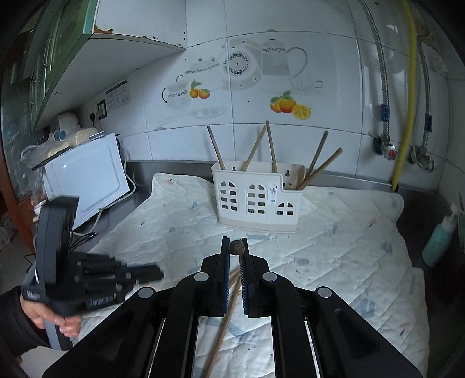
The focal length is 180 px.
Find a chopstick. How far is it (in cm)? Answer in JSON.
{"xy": [305, 181], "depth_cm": 31.5}
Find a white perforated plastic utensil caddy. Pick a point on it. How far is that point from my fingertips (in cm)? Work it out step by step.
Where the fingertips would meet: at (233, 247), depth ≈ 12.9 cm
White perforated plastic utensil caddy: at (254, 198), depth ≈ 36.6 cm
Forward = object depth - fingertip depth = 36.6 - 12.9 = 23.7 cm
Right of the fingertips ≈ 4.5 cm
Down from the fingertips ≈ -3.5 cm
Total distance = √(forward² + right² + down²) = √(23.7² + 4.5² + (-3.5)²) = 24.4 cm
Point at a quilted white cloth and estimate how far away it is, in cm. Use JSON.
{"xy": [348, 246], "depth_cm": 32.2}
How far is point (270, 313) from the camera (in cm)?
6.7
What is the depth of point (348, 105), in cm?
30.8
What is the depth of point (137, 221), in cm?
46.1
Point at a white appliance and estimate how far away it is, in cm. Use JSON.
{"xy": [89, 172], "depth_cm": 45.2}
